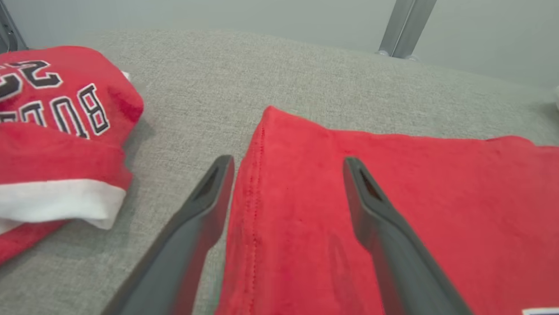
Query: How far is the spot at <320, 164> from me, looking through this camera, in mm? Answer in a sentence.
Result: I'd say 169 millimetres.
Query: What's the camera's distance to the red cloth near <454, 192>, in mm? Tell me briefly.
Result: 162 millimetres from the camera.
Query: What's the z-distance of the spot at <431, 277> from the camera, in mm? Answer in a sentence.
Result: The camera is 62 millimetres from the spot at <431, 277>.
